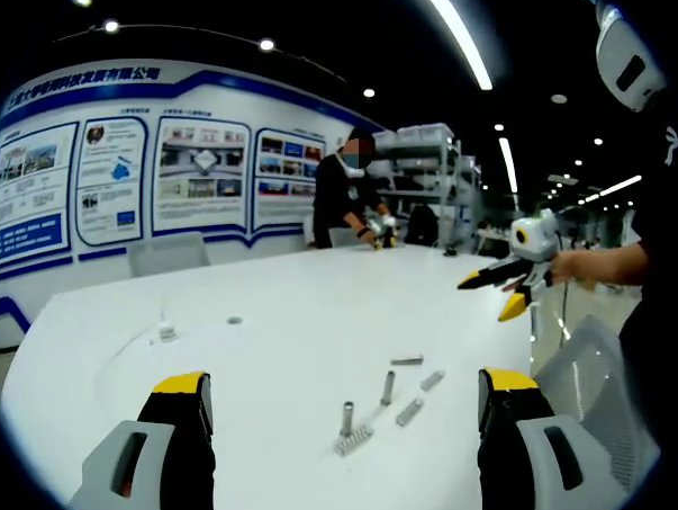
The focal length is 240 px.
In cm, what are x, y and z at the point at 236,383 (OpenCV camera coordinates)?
(-16.4, 20.2, 31.4)

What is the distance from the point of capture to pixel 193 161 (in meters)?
1.72

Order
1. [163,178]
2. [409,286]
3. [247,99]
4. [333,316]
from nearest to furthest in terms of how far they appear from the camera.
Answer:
[333,316] < [409,286] < [163,178] < [247,99]

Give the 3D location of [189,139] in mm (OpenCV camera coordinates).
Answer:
(-1327, -1040, 1628)

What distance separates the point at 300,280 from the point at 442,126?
2255 millimetres

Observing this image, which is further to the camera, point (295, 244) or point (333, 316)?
point (295, 244)

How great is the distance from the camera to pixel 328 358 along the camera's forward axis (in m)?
0.41

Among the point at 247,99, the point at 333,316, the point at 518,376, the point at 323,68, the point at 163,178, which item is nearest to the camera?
the point at 518,376

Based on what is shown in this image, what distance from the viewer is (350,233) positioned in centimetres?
169.3

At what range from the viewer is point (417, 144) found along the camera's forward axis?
2.32 meters

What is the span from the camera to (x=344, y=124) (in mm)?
2953

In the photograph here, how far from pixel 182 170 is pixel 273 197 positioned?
3.366 ft

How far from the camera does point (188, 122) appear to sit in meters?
1.57

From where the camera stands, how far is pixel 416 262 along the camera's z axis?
48.72 inches

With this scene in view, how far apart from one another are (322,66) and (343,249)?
2488 millimetres

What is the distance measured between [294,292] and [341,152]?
1.22m

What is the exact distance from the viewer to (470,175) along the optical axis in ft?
9.65

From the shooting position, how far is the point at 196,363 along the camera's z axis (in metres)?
0.34

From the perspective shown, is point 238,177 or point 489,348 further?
point 238,177

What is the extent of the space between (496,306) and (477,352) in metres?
0.32

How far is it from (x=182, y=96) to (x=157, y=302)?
201.0cm

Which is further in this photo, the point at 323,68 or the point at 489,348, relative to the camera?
the point at 323,68

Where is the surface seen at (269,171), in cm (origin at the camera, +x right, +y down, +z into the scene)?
(-73.1, -87.7, 232.3)
